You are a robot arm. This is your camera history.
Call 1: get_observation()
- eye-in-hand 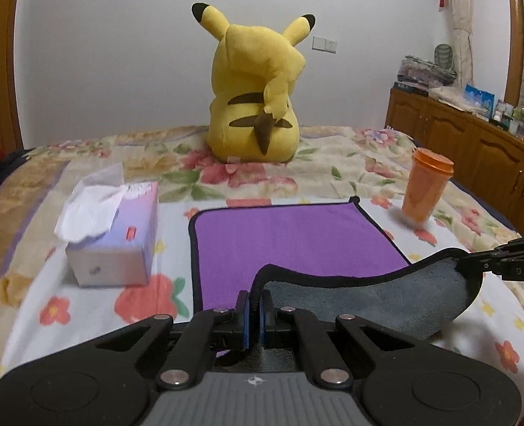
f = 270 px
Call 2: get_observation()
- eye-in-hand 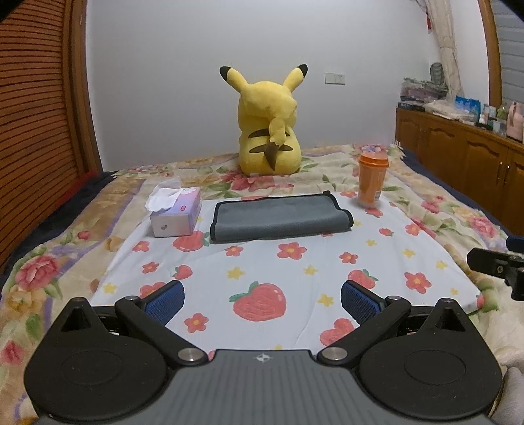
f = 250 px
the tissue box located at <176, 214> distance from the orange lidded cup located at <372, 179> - 47.4 centimetres.
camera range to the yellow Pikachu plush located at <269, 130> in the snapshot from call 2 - 82.7 centimetres.
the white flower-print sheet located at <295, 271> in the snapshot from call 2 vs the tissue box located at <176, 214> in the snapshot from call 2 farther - The tissue box.
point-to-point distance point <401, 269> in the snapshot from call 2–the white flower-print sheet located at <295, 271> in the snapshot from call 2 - 19.8 centimetres.
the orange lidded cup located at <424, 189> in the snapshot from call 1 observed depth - 40.9 centimetres.
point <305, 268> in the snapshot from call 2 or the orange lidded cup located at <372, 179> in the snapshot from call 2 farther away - The orange lidded cup located at <372, 179> in the snapshot from call 2.
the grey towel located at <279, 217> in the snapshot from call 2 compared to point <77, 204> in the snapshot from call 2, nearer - The grey towel located at <279, 217> in the snapshot from call 2.
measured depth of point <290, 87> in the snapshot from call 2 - 86.9 centimetres.
